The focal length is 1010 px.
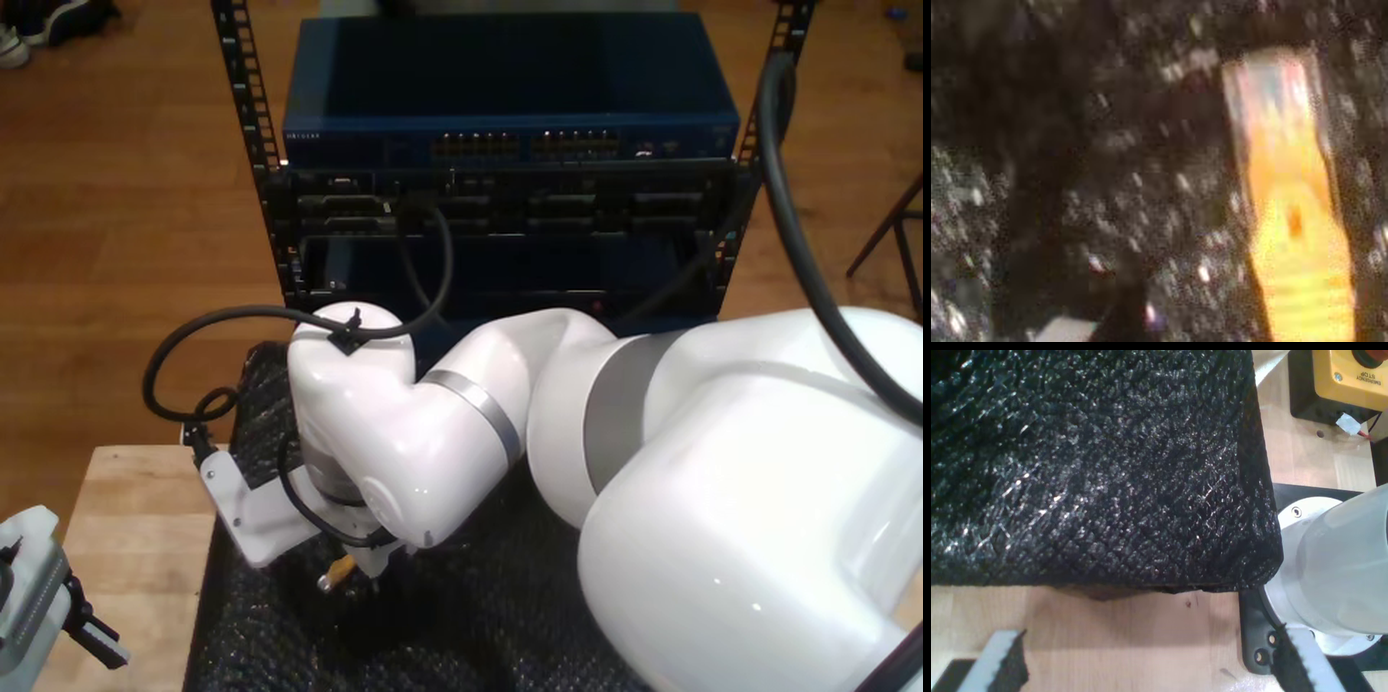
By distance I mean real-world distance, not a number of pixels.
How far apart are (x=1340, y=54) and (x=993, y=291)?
5.6 cm

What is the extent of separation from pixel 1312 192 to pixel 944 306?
52 millimetres

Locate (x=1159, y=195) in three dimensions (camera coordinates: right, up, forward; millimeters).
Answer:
(0, -3, 134)

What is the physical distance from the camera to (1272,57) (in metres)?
0.124

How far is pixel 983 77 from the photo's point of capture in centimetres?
12.8

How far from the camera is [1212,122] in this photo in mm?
129

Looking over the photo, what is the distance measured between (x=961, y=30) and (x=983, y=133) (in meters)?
0.014

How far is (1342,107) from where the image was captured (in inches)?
5.00

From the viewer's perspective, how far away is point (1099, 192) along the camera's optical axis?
0.134m

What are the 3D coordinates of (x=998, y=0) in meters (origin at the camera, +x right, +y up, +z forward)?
(-0.019, 0.020, 0.123)

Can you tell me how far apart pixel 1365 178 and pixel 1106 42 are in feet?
0.125

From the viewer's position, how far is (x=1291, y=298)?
129 mm

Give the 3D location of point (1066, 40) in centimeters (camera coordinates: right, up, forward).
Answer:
(-1.1, 1.6, 12.5)

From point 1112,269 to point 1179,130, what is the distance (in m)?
0.022

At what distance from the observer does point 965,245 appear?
13.8cm

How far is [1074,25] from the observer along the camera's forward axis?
0.407 ft

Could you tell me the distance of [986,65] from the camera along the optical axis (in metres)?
0.127
